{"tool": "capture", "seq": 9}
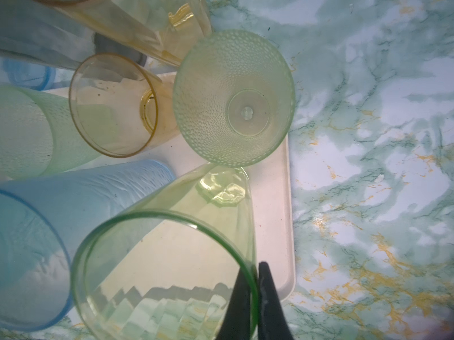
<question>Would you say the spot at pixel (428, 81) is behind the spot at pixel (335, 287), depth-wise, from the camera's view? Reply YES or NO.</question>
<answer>NO</answer>
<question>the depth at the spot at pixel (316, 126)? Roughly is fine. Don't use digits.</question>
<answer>twenty centimetres</answer>
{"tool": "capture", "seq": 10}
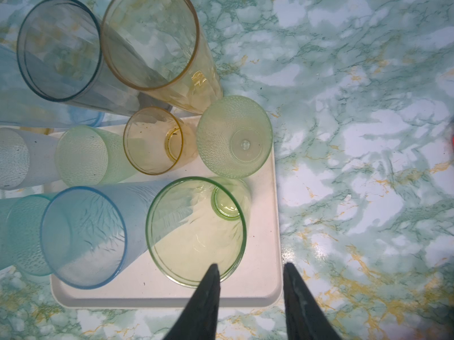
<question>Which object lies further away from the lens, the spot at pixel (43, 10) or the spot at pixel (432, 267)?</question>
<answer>the spot at pixel (432, 267)</answer>
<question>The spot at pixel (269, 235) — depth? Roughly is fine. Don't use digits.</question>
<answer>twenty-eight centimetres</answer>
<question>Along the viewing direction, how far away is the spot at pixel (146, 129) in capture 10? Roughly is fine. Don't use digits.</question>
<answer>twenty-six centimetres</answer>
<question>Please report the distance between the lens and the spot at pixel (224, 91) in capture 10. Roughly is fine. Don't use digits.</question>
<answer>twenty-nine centimetres</answer>
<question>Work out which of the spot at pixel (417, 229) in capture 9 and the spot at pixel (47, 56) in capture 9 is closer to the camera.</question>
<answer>the spot at pixel (47, 56) in capture 9</answer>
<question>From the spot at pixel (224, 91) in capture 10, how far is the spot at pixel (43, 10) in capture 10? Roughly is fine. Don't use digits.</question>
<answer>nineteen centimetres</answer>
